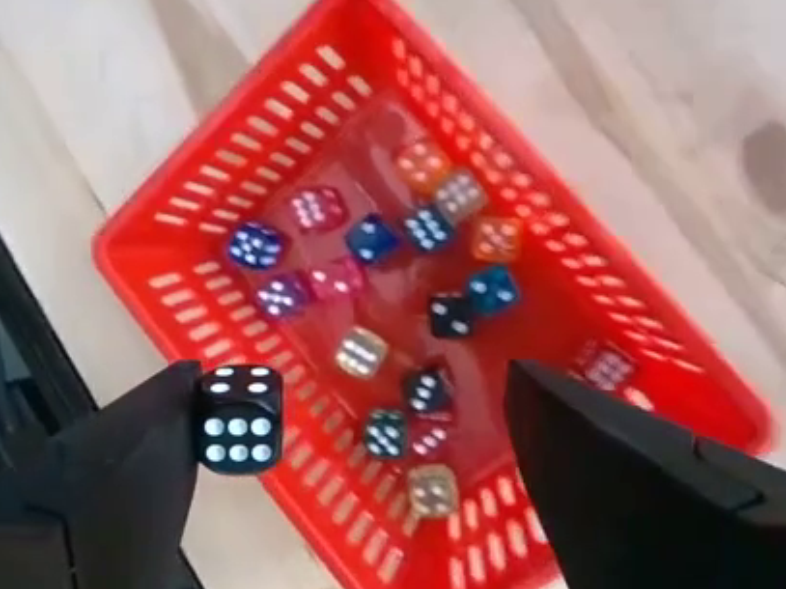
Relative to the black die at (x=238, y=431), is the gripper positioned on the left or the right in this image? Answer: right
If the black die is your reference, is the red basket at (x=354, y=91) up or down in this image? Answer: up
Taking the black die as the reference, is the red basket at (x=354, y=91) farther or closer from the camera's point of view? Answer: farther
